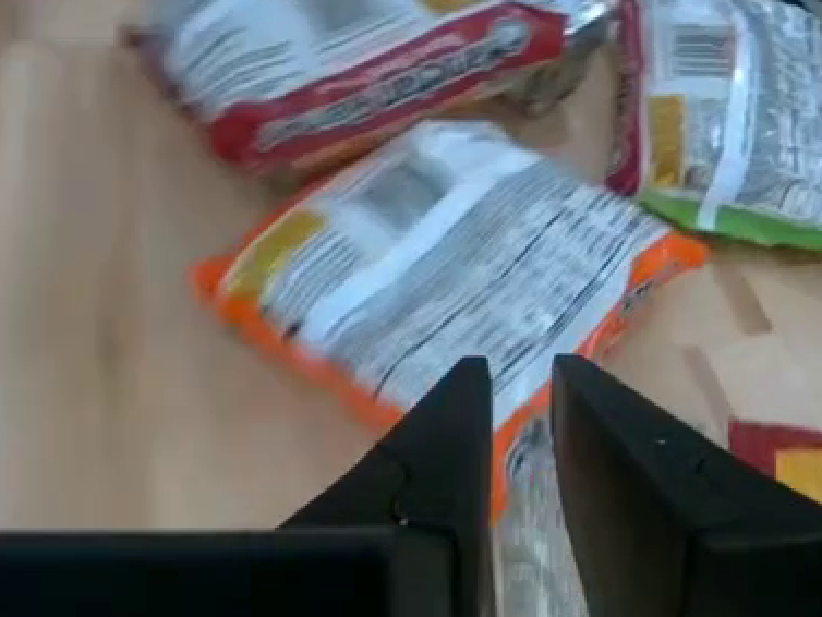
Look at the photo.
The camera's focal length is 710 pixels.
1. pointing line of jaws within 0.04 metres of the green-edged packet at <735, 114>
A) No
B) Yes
A) No
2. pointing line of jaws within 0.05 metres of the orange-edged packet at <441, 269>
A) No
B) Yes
B) Yes
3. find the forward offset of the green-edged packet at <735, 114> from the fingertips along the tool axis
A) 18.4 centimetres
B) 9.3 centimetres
A) 18.4 centimetres
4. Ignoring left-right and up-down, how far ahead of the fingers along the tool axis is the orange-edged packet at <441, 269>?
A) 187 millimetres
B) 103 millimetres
B) 103 millimetres
